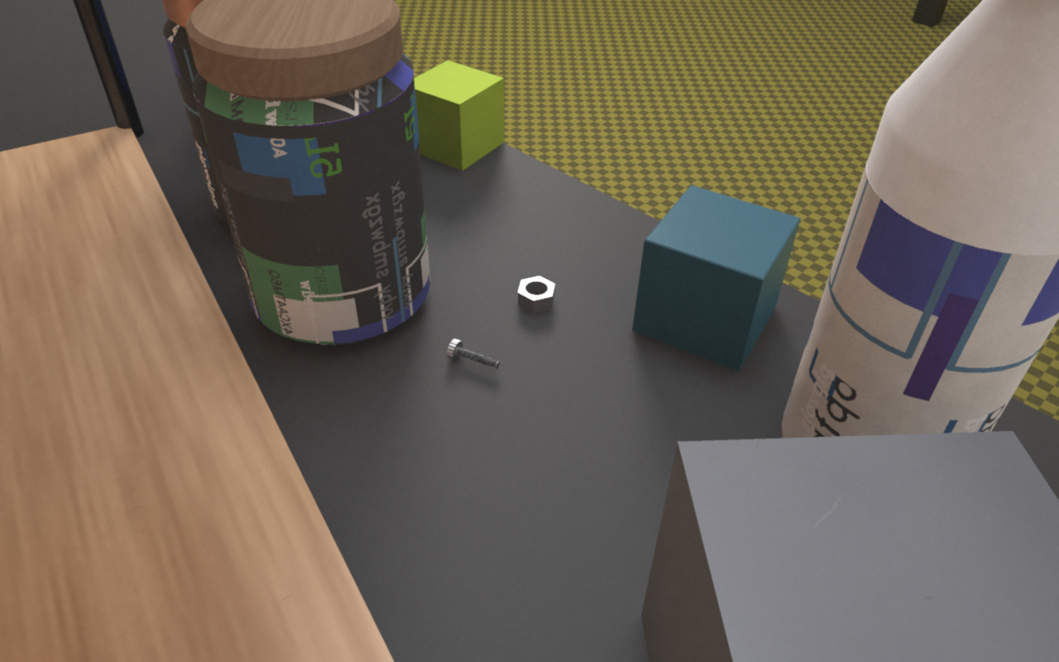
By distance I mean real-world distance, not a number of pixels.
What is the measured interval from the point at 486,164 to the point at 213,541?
223mm

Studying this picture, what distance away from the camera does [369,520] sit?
235 mm

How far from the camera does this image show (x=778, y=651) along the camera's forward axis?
0.134 meters

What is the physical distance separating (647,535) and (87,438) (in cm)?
17.2

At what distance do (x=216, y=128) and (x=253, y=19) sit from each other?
0.107ft

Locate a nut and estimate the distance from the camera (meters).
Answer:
(536, 289), 0.311 meters

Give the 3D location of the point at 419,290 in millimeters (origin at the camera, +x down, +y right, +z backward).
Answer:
(-15, -40, -293)

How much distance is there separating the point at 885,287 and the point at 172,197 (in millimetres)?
297

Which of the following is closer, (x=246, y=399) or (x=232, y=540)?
(x=232, y=540)

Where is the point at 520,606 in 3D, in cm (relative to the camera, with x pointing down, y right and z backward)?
(7.3, -0.2, -21.5)

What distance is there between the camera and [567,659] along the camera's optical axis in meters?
0.205

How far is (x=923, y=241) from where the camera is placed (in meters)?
0.185

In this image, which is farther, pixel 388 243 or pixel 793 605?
pixel 388 243

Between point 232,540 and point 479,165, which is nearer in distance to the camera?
point 232,540

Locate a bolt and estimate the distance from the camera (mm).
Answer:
(458, 351), 282 mm

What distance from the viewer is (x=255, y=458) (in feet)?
0.801

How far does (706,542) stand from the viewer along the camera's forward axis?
0.491 feet

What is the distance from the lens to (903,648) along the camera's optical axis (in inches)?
5.31

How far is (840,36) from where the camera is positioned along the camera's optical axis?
2361 mm
